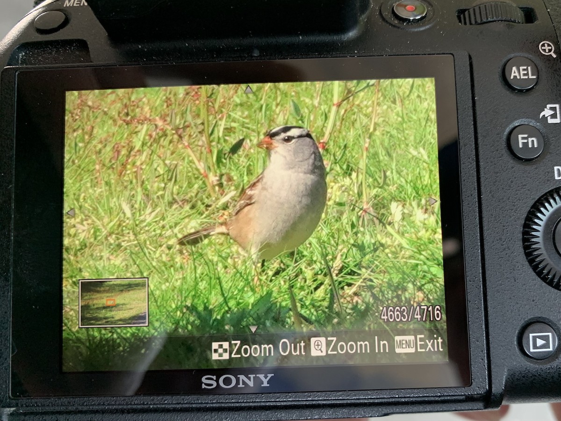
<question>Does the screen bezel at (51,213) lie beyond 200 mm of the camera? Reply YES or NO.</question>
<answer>NO</answer>
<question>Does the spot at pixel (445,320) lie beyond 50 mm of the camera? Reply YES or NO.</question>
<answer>YES</answer>
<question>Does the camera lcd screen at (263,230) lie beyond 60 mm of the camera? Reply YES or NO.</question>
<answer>YES</answer>
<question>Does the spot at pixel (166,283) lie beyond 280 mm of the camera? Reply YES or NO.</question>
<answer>NO</answer>
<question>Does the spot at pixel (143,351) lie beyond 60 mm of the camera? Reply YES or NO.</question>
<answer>YES</answer>
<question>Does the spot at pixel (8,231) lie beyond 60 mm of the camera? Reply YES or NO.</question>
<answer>YES</answer>
